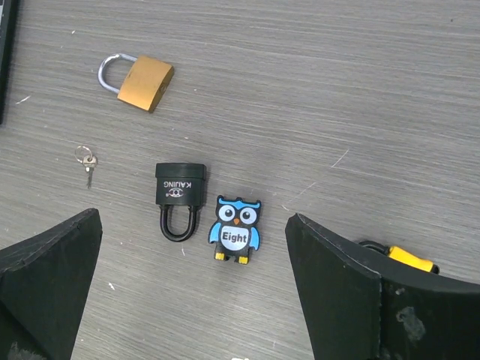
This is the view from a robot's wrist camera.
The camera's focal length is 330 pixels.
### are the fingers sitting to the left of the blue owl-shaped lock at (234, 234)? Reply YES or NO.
YES

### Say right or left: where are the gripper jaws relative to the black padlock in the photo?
right

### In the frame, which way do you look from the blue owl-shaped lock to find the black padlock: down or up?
up

